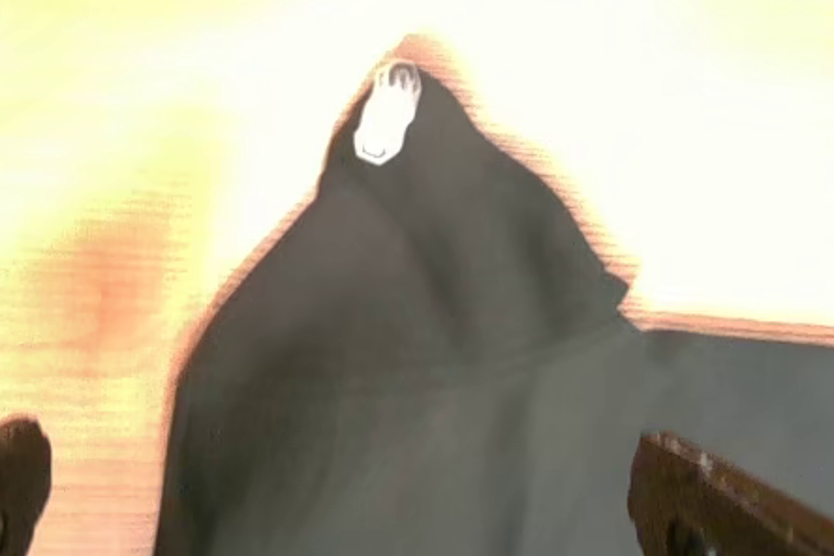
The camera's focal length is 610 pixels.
[request] Tell me how to nudge the arm so it's aiming right at the white tag. Give it in inches.
[reply] right 0.8 in and up 0.2 in
[request] How far forward, along the gripper's axis, is the black garment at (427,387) from the tips of the jaws? Give it in inches.
[reply] 5.3 in
[request] lateral offset of the black garment from the end effector's fingertips. Give it in inches.
[reply] right 1.4 in
[request] How far ahead, along the approach direction, is the white tag from the gripper fingers? Give it in inches.
[reply] 7.4 in
